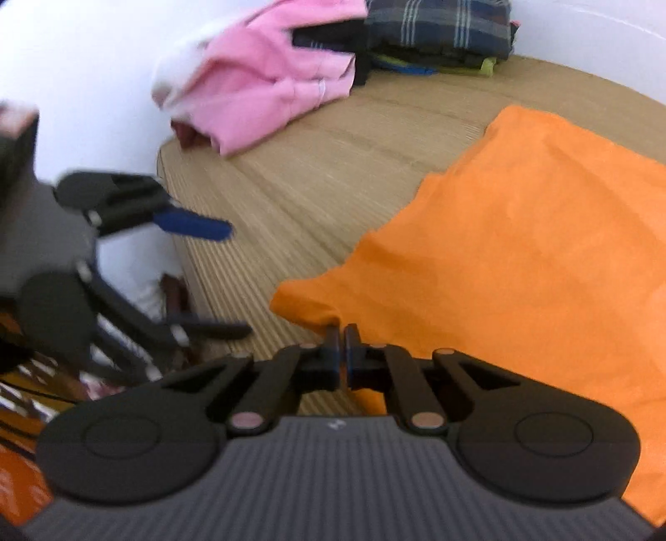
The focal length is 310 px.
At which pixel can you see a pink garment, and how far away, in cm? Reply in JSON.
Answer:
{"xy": [267, 79], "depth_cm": 44.9}

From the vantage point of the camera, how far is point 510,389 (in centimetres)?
6.5

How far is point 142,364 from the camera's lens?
146mm

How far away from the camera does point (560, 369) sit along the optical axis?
14.2cm

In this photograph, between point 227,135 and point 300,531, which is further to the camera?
point 227,135

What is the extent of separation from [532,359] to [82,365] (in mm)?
252

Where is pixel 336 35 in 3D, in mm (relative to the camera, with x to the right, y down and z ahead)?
(-5, -464, 447)

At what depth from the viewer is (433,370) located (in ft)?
0.284

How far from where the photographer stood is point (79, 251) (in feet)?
0.488

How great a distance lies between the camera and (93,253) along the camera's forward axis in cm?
15.6

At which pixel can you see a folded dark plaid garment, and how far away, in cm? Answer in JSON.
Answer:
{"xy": [436, 24], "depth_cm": 40.5}

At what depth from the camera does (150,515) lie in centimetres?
3.0

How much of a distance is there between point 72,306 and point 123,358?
1.77 inches

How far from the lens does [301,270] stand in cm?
26.1

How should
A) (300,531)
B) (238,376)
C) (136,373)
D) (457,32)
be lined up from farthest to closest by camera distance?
(457,32), (136,373), (238,376), (300,531)

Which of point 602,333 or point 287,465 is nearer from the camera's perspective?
point 287,465

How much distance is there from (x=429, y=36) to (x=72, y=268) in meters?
0.630

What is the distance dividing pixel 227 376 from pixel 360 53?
0.628 meters

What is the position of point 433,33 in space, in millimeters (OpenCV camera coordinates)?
(175, -464, 419)
